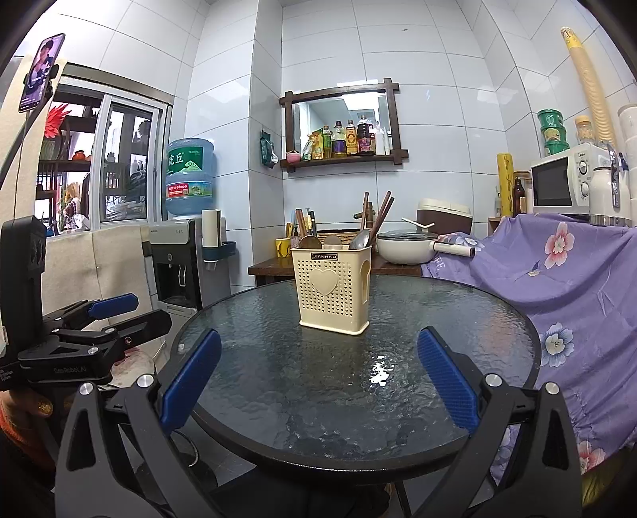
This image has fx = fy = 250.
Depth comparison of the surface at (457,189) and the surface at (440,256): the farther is the surface at (457,189).
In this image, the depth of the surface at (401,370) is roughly 12.1 inches.
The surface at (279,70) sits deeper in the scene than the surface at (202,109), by 7.4 inches.
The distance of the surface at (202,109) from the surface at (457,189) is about 63.7 inches.
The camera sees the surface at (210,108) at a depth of 46.0 inches.
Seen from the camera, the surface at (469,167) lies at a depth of 47.1 inches.
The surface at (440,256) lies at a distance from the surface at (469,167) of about 28.3 inches.
